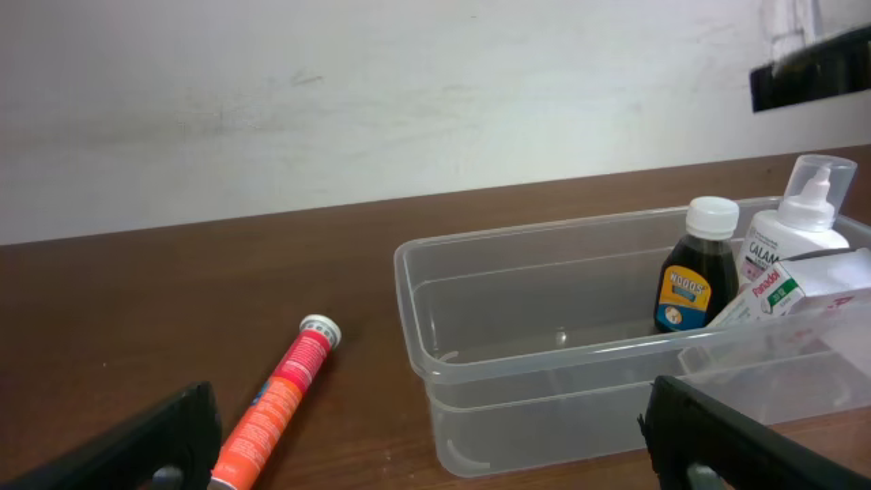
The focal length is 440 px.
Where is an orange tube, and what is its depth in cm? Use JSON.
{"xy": [247, 449], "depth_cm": 25.9}
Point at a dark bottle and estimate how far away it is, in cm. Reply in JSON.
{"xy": [697, 290], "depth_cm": 31.8}
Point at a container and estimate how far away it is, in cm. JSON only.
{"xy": [542, 320], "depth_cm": 36.2}
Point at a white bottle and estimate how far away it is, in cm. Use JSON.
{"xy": [791, 232], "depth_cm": 29.9}
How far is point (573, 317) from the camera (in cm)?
36.7
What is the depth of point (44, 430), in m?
0.310
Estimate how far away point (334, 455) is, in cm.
28.1
